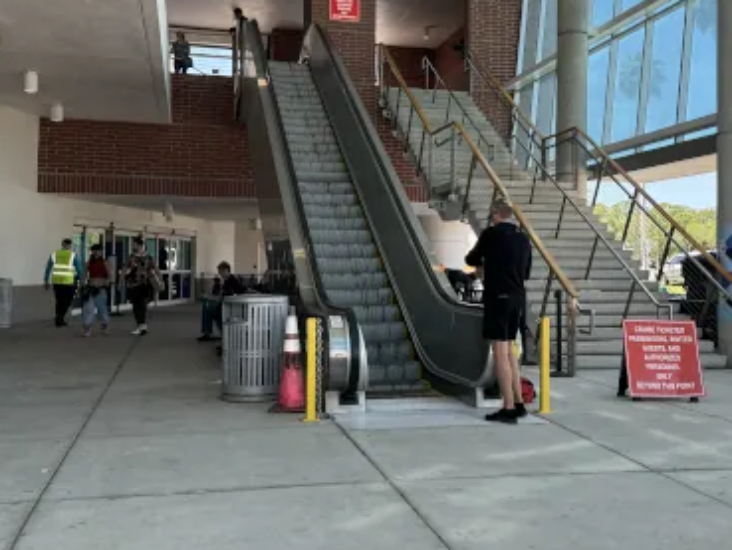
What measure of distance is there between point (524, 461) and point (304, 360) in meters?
3.11

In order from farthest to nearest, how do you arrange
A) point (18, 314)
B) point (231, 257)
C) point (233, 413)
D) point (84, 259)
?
point (231, 257) > point (84, 259) > point (18, 314) > point (233, 413)

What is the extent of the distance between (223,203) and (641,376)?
15.4m

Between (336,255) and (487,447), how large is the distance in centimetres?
490

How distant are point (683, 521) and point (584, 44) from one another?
1342 cm

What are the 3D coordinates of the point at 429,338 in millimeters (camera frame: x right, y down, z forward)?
(647, 634, 9207)

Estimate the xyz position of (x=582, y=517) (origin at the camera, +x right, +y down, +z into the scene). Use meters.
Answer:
(1.10, 1.22, 4.63)

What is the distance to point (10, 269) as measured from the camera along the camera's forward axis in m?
18.9

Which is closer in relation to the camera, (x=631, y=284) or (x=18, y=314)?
(x=631, y=284)

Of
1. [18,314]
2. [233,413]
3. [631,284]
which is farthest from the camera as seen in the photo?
[18,314]

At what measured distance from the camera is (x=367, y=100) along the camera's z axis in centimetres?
1830

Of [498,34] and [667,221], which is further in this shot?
[498,34]

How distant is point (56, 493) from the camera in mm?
5194

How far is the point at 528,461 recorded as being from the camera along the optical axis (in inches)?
233

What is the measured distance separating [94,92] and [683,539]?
14.7 m

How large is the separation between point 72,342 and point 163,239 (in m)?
15.1

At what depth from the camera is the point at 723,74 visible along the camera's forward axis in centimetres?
1119

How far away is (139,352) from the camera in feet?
43.0

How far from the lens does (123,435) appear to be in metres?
6.83

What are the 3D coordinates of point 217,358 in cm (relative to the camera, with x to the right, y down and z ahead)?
(-196, 109, 1233)

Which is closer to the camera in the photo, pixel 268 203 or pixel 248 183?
pixel 268 203

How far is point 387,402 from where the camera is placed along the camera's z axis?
27.2ft

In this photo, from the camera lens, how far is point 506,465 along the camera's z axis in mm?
5807
